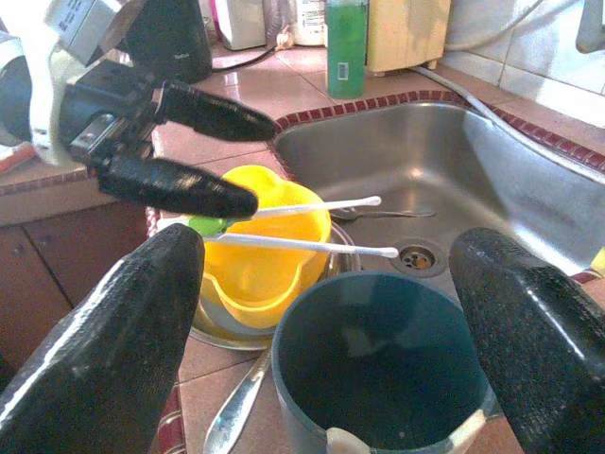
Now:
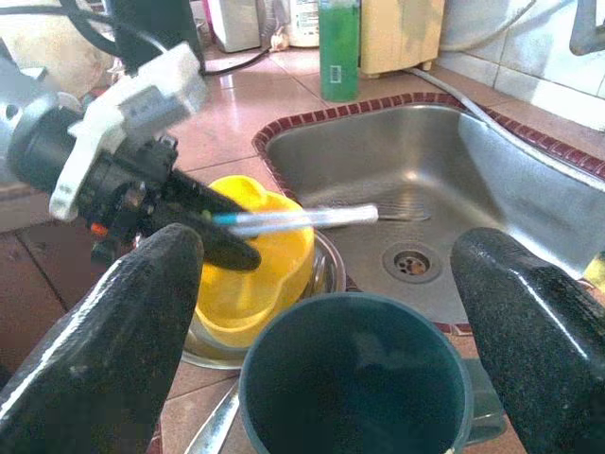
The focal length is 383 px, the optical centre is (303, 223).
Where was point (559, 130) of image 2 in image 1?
[564, 128]
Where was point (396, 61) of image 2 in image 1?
[402, 59]
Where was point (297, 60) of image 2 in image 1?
[302, 58]
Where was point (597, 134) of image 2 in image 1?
[601, 132]
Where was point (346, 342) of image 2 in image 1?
[365, 321]
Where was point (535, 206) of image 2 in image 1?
[540, 203]
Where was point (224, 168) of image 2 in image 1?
[234, 162]
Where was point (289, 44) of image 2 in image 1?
[295, 43]
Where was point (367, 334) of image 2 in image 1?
[386, 313]
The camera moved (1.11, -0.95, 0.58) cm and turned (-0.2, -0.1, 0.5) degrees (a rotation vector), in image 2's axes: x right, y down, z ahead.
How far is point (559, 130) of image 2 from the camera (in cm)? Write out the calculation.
Match in image 1: (564, 128)
Lens distortion: small
With the camera's turn undone = (564, 128) rotated by (0.2, 0.1, -0.5) degrees = (564, 124)
Shift in y = 124 - 130 = -6 px, too small to triangulate
Estimated depth ≈ 49.0 cm
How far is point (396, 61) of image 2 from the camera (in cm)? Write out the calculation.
Match in image 1: (402, 59)
Lens distortion: small
With the camera's turn undone = (402, 59) rotated by (0.2, 0.1, -0.5) degrees = (401, 56)
Shift in x = 401 - 396 = 5 px, too small to triangulate
Estimated depth ≈ 64.7 cm
